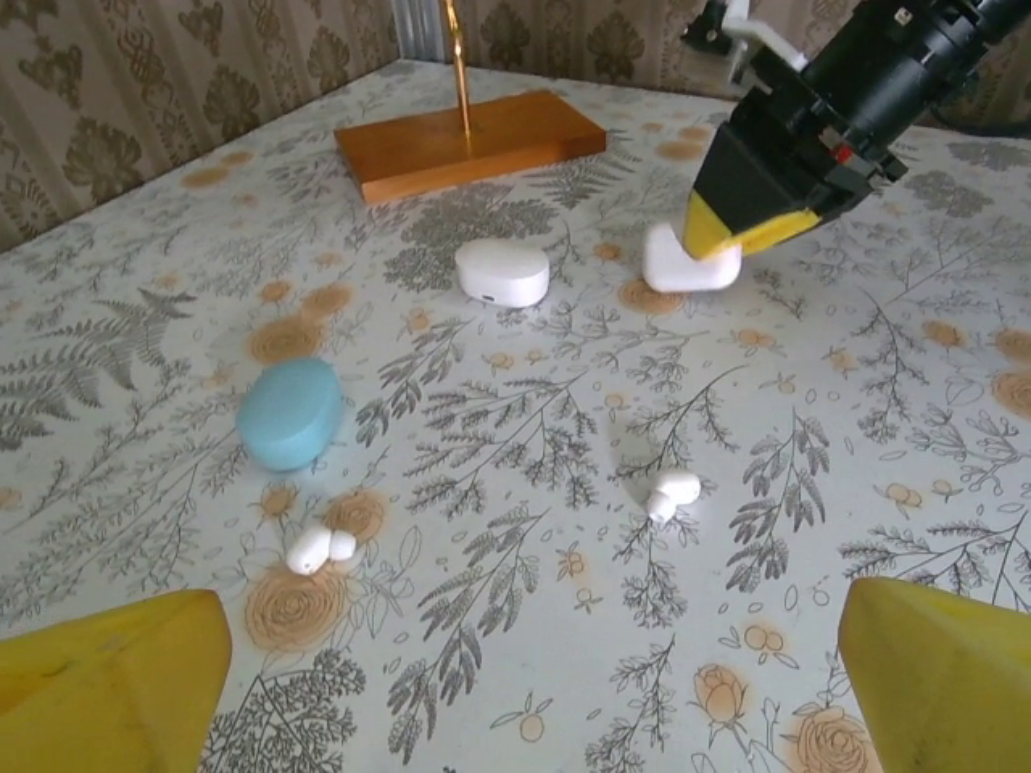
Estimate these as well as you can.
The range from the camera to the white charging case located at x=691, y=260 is 37 centimeters.
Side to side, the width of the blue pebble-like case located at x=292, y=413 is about 6 centimeters.
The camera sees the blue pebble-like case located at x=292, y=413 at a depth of 29 centimeters.
